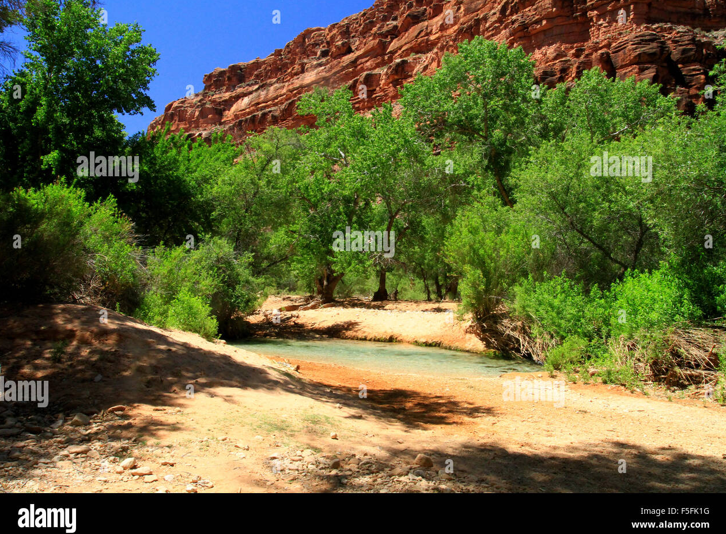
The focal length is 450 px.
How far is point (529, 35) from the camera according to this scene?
5454 centimetres

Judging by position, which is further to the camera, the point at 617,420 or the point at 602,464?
the point at 617,420

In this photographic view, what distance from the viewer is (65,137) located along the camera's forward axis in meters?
16.8

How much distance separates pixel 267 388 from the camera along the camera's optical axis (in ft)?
25.7

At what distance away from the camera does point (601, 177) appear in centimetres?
1527

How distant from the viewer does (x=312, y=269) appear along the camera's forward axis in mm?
28675

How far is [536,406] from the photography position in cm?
904

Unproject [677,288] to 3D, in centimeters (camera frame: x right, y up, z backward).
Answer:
(757, -53, -1074)

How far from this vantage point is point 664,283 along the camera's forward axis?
1102 centimetres

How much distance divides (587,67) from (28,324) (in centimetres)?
5224

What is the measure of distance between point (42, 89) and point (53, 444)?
17.5 meters

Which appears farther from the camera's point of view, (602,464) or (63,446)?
(602,464)

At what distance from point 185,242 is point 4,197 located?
1140 centimetres

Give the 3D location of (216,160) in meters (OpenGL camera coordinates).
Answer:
(-10.72, 7.79, -32.64)

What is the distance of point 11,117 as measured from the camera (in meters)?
16.8

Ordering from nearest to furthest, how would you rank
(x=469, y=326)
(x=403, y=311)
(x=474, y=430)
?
(x=474, y=430), (x=469, y=326), (x=403, y=311)

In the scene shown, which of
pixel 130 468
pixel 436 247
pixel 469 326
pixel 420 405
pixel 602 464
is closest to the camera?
pixel 130 468

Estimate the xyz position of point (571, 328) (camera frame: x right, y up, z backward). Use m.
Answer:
(6.23, -1.83, -13.33)

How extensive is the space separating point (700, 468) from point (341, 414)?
4.65 meters

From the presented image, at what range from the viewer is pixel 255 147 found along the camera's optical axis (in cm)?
3023

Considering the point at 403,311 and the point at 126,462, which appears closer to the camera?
the point at 126,462

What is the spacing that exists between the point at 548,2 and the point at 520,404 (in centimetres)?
5814

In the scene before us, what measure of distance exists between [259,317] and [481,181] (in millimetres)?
16863
